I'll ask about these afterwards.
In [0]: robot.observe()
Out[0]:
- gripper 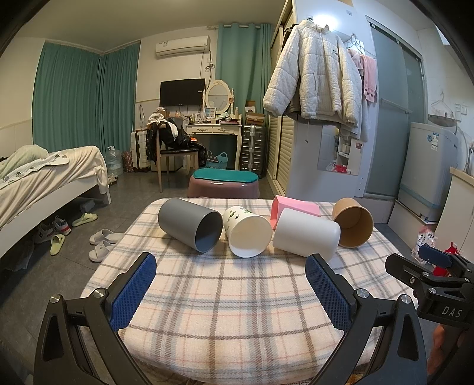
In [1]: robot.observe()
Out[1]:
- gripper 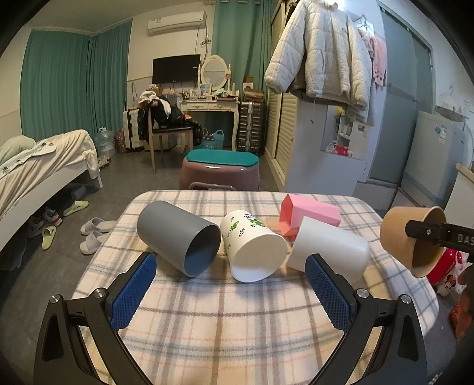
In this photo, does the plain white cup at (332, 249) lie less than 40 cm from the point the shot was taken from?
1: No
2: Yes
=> 2
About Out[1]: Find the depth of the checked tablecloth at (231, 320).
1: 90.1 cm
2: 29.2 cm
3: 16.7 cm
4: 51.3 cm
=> 3
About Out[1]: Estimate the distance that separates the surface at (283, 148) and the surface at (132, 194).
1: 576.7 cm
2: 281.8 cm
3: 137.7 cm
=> 3
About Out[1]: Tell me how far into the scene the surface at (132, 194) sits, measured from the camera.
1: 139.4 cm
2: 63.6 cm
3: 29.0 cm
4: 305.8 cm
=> 1
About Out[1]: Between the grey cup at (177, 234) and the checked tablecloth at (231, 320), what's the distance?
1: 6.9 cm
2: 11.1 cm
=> 2
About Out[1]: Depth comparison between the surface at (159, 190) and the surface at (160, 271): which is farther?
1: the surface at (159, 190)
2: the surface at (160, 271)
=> 1
